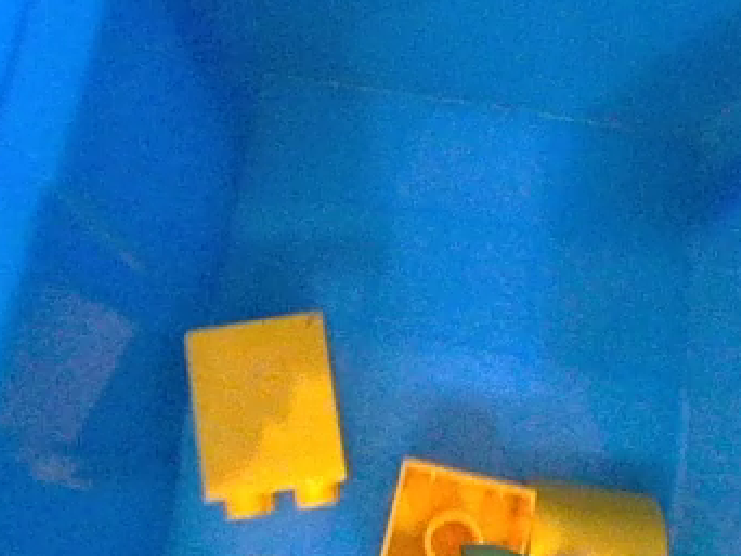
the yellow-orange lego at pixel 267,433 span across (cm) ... 3
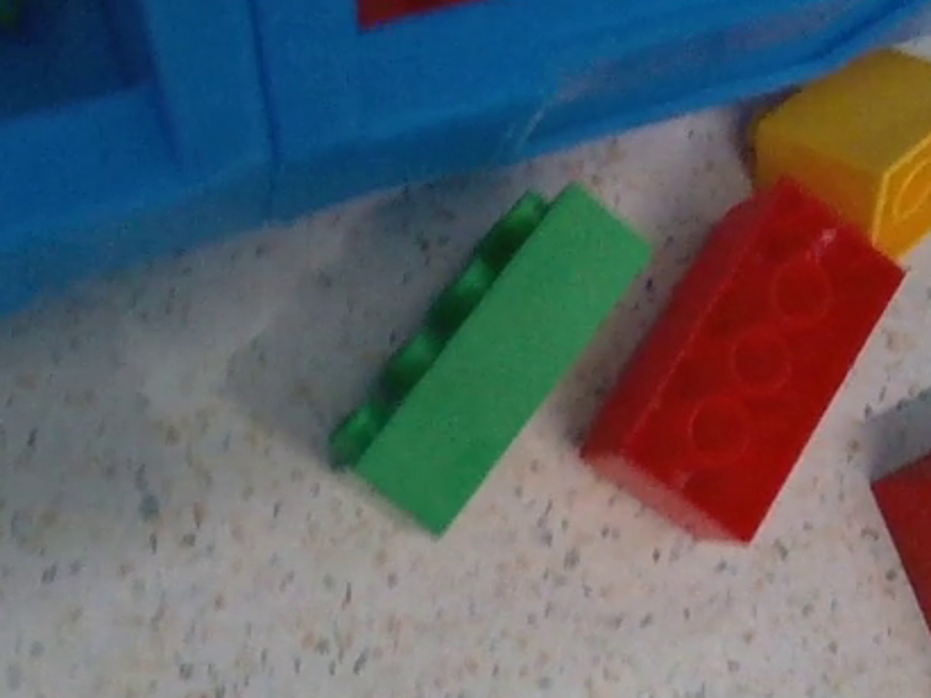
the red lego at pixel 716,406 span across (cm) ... 4
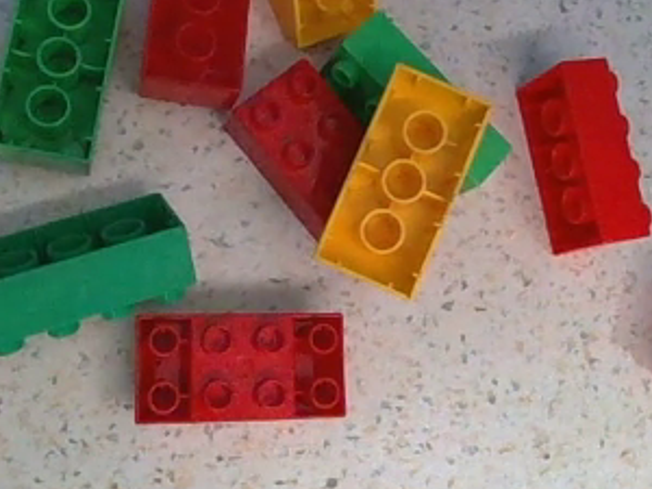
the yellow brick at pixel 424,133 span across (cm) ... 3
